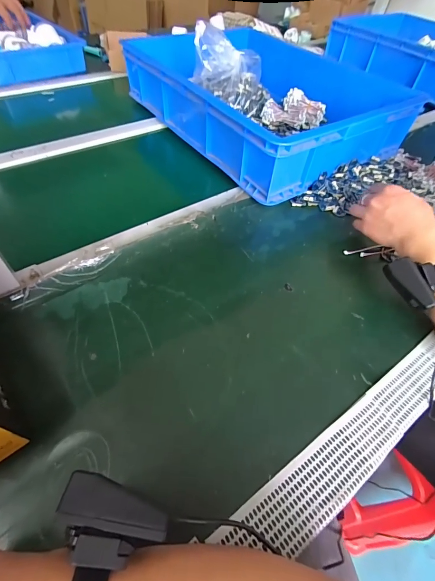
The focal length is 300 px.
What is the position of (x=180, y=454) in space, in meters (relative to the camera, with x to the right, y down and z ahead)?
(-0.036, 0.163, 0.293)

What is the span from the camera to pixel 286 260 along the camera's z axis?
47.2cm

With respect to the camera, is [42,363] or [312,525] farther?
[42,363]

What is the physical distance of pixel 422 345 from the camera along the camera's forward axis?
0.40 metres

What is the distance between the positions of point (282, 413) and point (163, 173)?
28.64 inches

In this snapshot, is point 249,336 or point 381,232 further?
point 381,232

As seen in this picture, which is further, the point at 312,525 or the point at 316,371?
the point at 316,371

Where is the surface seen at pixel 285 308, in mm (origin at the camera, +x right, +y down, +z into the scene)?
(95, 25, 412)

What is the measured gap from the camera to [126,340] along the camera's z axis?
36.1 centimetres

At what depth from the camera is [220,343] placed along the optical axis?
1.223ft

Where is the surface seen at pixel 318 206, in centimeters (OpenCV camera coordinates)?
(19.0, -15.8, 55.8)

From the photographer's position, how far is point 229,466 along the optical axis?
0.29 metres

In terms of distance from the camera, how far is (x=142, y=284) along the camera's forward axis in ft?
1.37

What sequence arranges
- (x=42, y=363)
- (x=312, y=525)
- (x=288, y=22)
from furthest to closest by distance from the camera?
(x=288, y=22), (x=42, y=363), (x=312, y=525)

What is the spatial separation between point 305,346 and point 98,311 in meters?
0.27

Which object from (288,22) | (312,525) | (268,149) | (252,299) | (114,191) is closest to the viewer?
(312,525)

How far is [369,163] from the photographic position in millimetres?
627

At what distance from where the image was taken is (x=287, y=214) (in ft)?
1.77

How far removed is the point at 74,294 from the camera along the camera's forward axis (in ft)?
1.32

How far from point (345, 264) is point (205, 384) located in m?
0.31

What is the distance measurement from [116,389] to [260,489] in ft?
0.58

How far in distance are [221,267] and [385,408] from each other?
10.84 inches

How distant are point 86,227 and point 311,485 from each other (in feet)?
3.13
